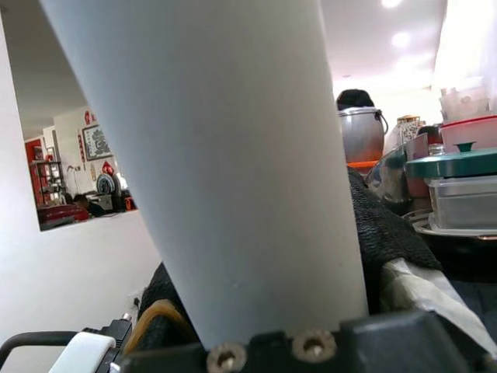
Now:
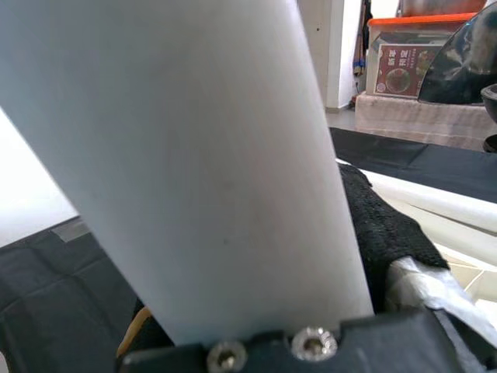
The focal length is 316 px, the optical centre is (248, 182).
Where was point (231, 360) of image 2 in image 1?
on the gripper
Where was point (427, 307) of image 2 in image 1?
on the gripper
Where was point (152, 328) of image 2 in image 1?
on the gripper
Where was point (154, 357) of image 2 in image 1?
on the gripper
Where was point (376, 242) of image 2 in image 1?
on the gripper
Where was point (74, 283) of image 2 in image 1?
out of view
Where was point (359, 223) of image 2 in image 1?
on the gripper
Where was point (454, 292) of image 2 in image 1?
on the gripper
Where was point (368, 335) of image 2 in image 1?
on the gripper
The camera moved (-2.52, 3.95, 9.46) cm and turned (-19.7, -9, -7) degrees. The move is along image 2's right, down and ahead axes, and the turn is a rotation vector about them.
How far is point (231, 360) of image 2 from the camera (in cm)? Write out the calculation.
In image 1: it moves with the camera, so can't triangulate
Depth ≈ 6.2 cm
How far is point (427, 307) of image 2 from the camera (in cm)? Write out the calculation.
In image 1: it moves with the camera, so can't triangulate
Depth ≈ 6.5 cm
